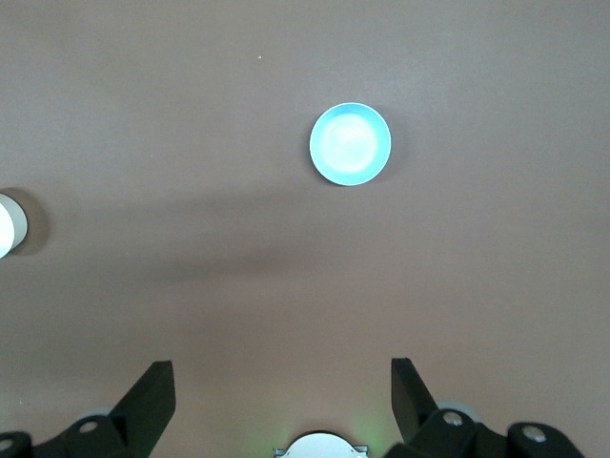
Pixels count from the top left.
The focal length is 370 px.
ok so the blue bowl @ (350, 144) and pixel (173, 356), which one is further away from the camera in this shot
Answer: pixel (173, 356)
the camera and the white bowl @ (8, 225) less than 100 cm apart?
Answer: yep
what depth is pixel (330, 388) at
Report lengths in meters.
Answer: roughly 0.684 m
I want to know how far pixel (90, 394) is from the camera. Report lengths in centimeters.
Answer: roughly 70.7 cm
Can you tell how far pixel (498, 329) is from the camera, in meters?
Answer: roughly 0.645 m
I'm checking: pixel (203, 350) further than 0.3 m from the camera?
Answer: yep
